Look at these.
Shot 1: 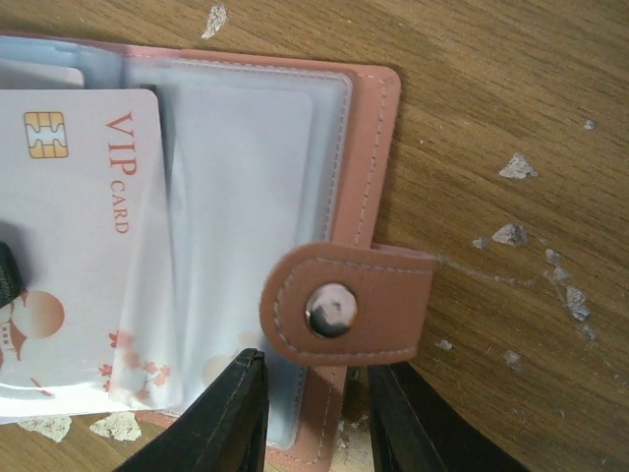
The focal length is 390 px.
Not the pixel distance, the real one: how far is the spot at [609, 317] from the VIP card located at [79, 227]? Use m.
0.128 meters.

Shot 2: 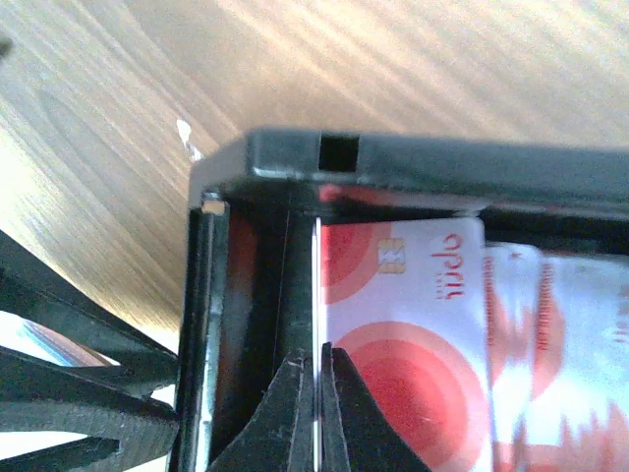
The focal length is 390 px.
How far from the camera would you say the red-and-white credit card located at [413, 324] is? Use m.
0.116 meters.

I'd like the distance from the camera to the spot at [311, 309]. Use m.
0.145 meters.

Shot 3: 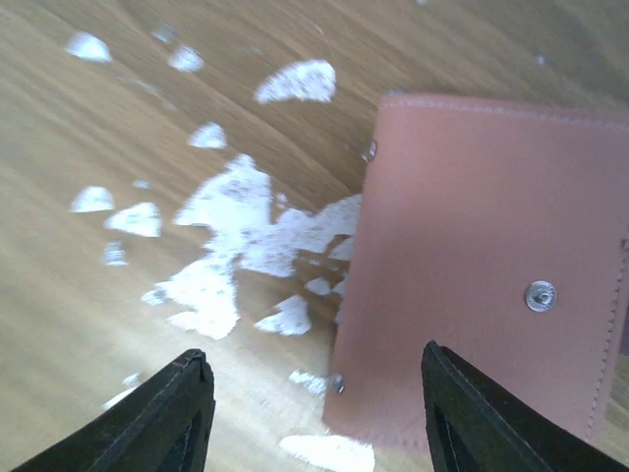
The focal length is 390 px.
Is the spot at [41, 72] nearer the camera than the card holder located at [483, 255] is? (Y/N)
N.

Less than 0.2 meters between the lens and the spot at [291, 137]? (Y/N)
Y.

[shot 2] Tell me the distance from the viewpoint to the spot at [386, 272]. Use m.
0.119 meters.

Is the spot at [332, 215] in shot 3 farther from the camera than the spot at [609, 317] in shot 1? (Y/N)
Y.

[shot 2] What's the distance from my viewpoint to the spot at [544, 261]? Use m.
0.112 meters.

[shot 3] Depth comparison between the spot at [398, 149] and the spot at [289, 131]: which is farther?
The spot at [289, 131].

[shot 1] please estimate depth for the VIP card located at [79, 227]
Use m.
0.098 meters.

